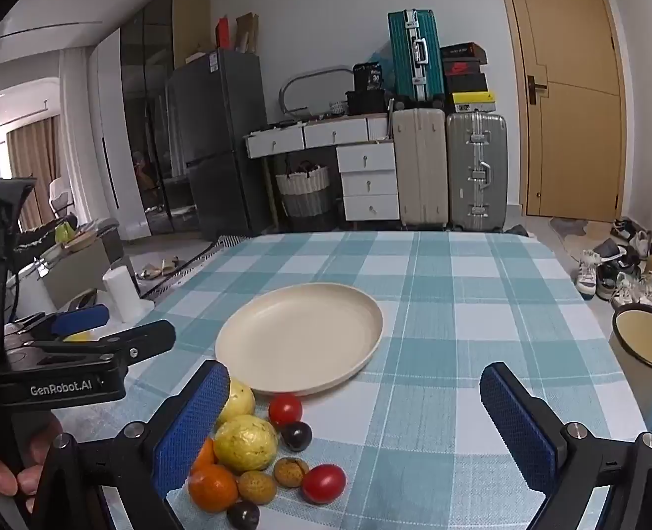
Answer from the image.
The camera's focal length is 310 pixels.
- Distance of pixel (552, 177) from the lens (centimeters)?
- It's about 169.4 cm away.
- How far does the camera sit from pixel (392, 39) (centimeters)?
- 137.4 cm from the camera.
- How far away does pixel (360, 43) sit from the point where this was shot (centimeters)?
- About 175.3 cm from the camera.
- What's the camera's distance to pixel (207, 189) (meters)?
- It's about 2.145 m away.
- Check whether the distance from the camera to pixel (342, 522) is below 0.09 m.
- no
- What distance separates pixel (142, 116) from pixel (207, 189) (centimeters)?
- That's roughly 113.3 cm.
